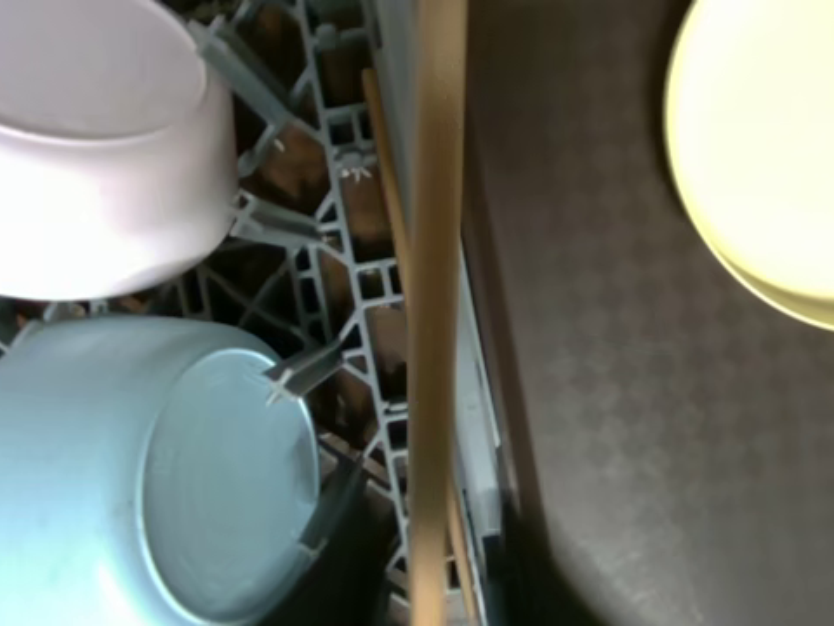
<question>To back away from the yellow plate at (827, 96), should the gripper move toward the left or right side of the image?</question>
<answer>Left.</answer>
<question>To keep the part of the yellow plate at (827, 96) in view, which half of the photo should you cover, the left or right?</question>
<answer>Left.</answer>
